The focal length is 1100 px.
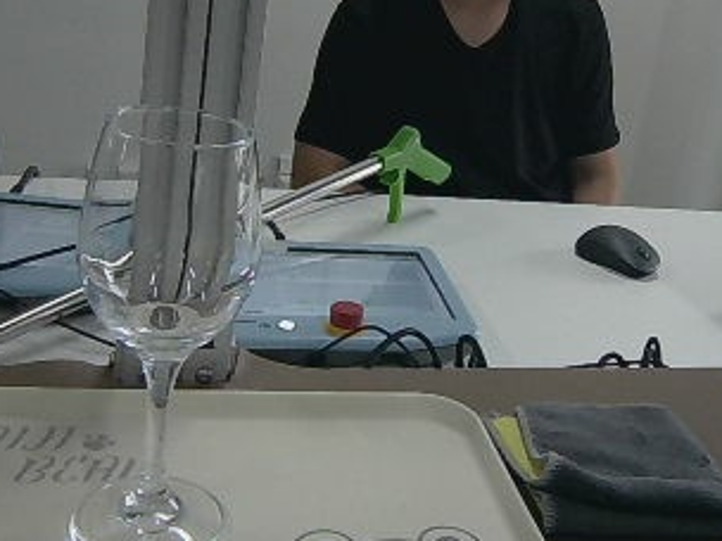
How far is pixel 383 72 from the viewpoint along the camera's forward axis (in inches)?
63.78

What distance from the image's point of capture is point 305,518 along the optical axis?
1.843ft

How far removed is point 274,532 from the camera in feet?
1.802

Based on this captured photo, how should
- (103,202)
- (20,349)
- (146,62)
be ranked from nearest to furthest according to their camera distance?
1. (103,202)
2. (146,62)
3. (20,349)

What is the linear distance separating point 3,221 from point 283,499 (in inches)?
25.51

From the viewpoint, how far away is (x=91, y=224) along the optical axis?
486 mm

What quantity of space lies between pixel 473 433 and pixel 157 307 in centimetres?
24.0

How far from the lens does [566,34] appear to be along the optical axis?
1.634 m

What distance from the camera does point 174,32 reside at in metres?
0.599

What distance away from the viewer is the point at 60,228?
112.6 centimetres

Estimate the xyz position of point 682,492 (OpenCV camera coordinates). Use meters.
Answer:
(0.172, 0.119, 0.588)

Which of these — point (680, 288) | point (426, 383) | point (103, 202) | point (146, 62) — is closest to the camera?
point (103, 202)

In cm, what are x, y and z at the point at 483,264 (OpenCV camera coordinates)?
(13.8, -0.7, 124.7)

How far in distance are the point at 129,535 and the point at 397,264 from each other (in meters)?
0.649

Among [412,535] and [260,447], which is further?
[260,447]

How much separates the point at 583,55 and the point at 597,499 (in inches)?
46.24

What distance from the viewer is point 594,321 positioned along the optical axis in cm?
112.7

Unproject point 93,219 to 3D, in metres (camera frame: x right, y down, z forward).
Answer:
(-0.113, -0.022, 0.486)

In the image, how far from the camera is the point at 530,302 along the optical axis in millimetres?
1156

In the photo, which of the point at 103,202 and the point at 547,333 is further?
the point at 547,333

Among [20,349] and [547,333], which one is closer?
[20,349]

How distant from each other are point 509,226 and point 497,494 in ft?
2.713

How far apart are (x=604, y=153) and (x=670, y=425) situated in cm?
106.2
